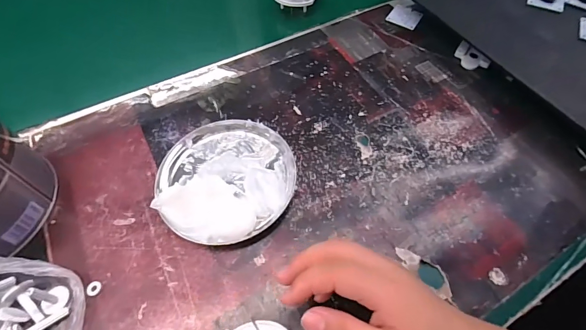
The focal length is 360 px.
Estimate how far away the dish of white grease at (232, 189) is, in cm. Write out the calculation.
Opposite edges: (154, 181), (296, 181)
True size ≈ 13.6 cm
Apparent size = 296 - 154 = 142 px
Distance = focal length × true size / apparent size = 360 × 13.6 / 142 = 34.5 cm
